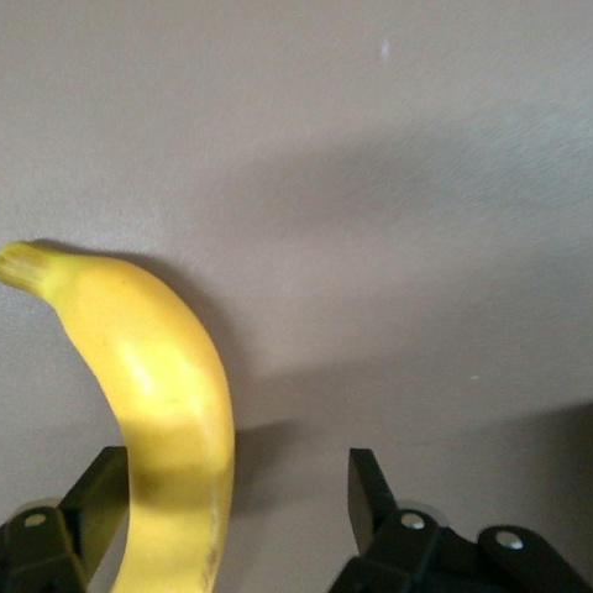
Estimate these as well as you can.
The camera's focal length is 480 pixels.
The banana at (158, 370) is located 50 millimeters from the end effector's fingertips.
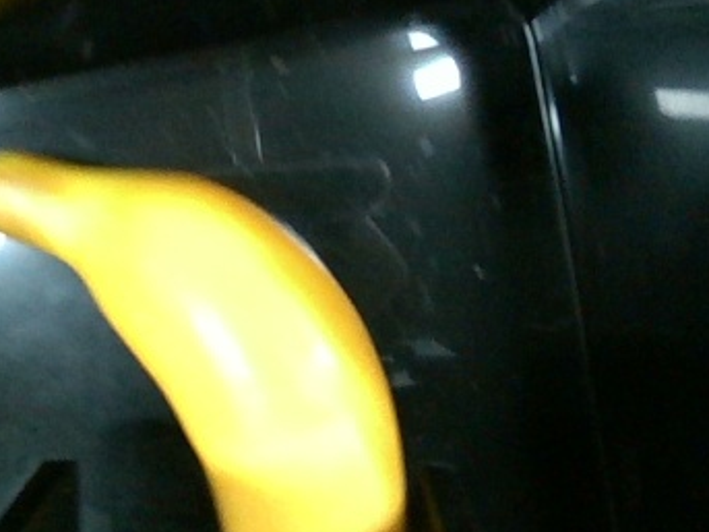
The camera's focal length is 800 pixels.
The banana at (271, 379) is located 48 millimeters from the end effector's fingertips.
